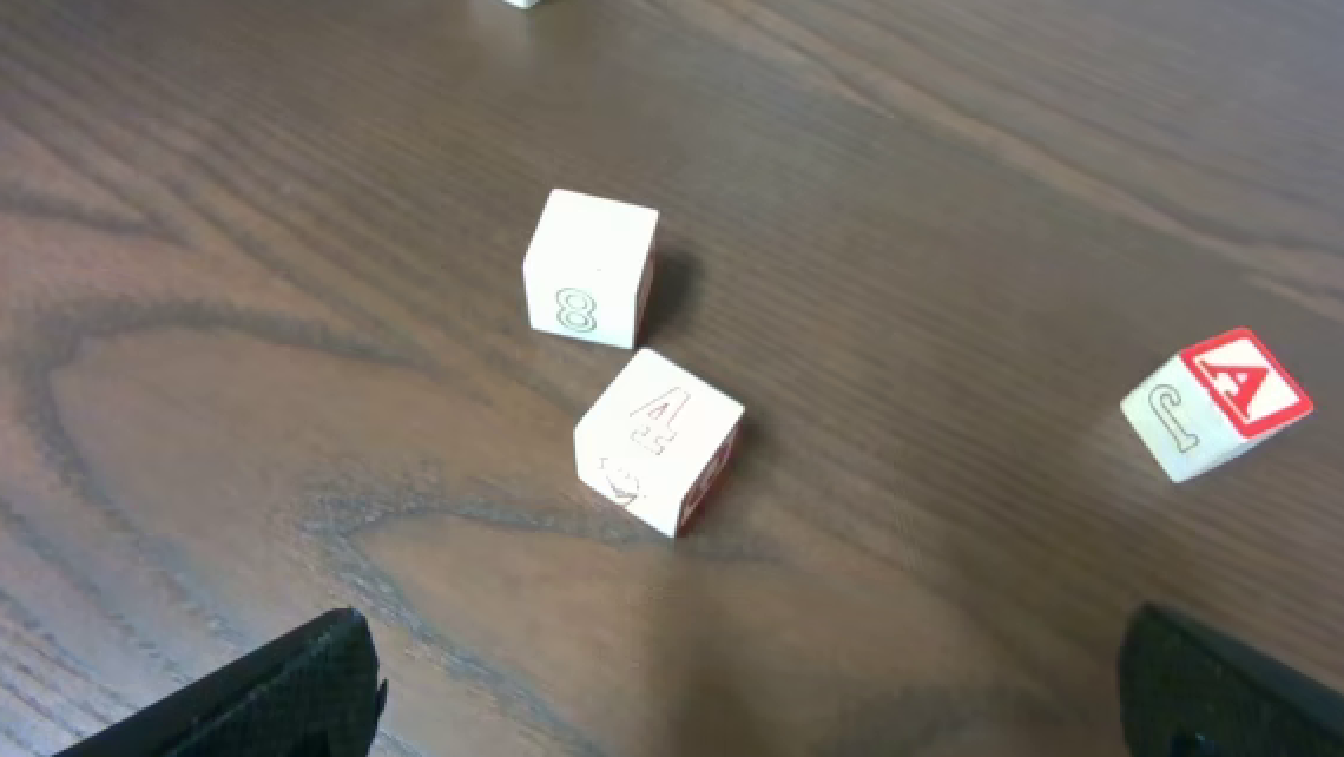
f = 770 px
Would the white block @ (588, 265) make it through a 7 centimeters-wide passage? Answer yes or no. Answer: Yes
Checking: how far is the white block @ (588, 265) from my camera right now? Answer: Depth: 19.6 centimeters.
